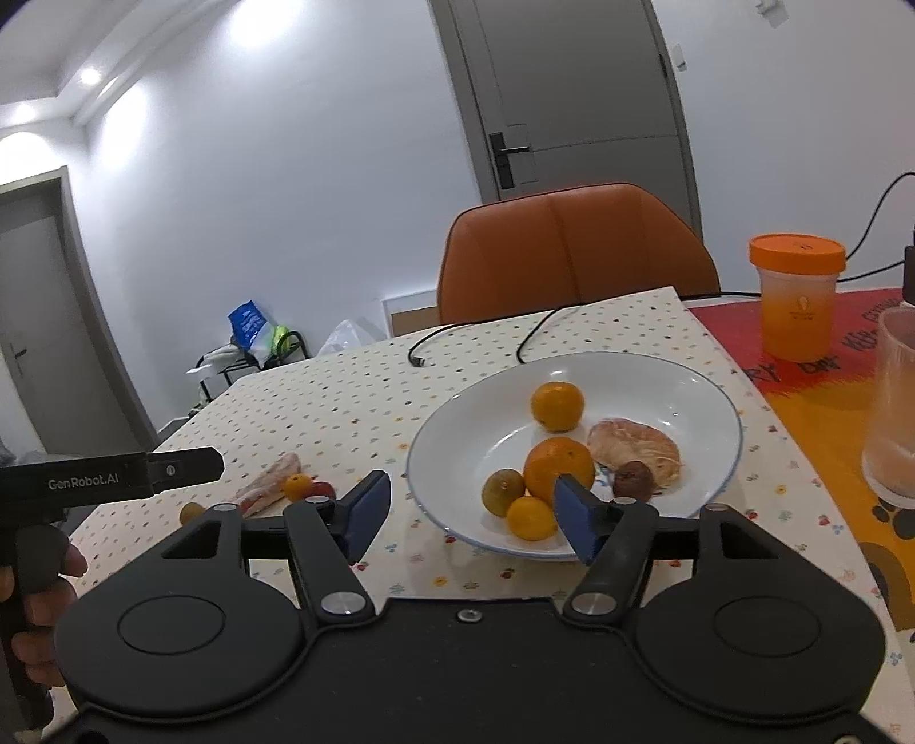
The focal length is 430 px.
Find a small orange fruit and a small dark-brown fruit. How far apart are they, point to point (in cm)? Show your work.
Small orange fruit: at (557, 404), depth: about 29.7 cm
Small dark-brown fruit: at (633, 481), depth: about 21.7 cm
Offset across the image: about 4.7 cm
Depth offset = 29.7 - 21.7 = 8.0 cm
Distance = sqrt(offset across the image^2 + depth offset^2) = sqrt(4.7^2 + 8.0^2) = 9.3 cm
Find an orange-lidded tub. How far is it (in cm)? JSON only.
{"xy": [799, 267], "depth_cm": 27.3}
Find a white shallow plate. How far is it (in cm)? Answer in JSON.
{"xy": [484, 430], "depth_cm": 31.6}
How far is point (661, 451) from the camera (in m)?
0.234
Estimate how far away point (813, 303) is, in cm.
28.4
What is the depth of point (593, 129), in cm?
142.2
